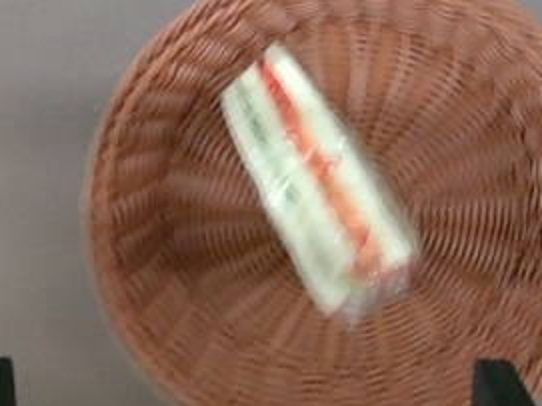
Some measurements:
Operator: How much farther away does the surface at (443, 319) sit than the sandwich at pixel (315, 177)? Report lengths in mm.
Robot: Approximately 99 millimeters
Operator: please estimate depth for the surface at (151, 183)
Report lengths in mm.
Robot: Approximately 462 millimeters
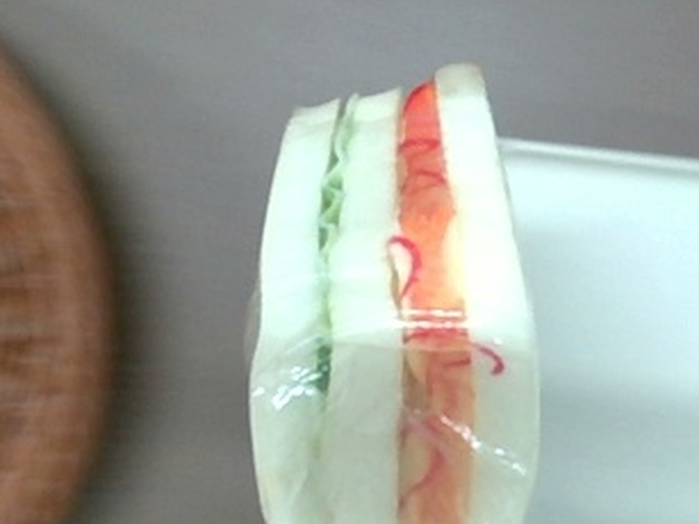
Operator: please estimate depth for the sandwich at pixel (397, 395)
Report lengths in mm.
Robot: Approximately 129 millimeters
